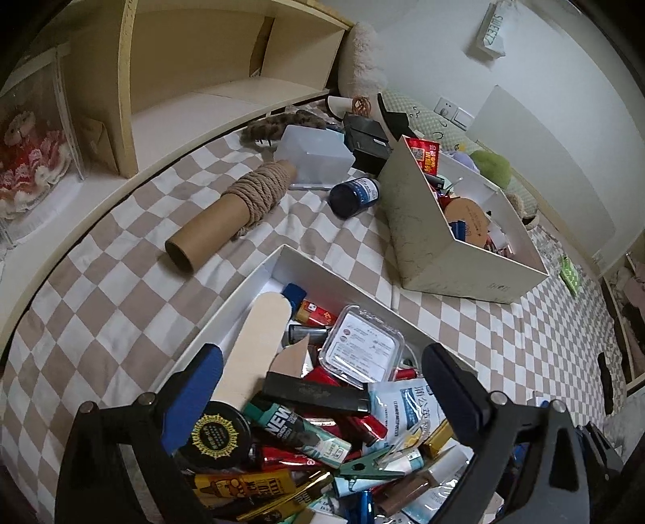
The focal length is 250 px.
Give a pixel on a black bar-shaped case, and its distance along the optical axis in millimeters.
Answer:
[317,393], 162 millimeters

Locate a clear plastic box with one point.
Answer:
(315, 151)

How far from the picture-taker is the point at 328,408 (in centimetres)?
15.9

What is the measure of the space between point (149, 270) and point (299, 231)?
183mm

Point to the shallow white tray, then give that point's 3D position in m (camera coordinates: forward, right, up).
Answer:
[339,278], at (0.232, 0.018, -0.002)

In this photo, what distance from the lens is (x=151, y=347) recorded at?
169mm

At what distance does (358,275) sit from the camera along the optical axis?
0.310 meters

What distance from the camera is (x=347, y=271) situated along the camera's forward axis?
0.307 meters

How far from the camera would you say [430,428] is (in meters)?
0.180

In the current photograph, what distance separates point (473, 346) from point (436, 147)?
1.128ft

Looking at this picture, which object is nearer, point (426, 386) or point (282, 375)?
point (282, 375)

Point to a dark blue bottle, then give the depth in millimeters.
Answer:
(355, 196), 329 millimeters

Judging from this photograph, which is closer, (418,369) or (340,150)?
(418,369)

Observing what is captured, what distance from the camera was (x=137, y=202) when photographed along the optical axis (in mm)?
238

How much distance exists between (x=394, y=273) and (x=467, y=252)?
11.2 cm

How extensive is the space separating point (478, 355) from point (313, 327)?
0.884 ft

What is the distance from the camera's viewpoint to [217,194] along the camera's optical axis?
0.944 ft

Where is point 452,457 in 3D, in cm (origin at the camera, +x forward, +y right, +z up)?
(14.5, 11.2, -15.3)

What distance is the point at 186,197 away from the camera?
27.1 centimetres

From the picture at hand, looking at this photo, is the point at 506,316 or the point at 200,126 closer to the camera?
the point at 200,126

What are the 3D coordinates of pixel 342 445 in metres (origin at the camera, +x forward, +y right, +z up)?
(0.146, 0.016, -0.120)
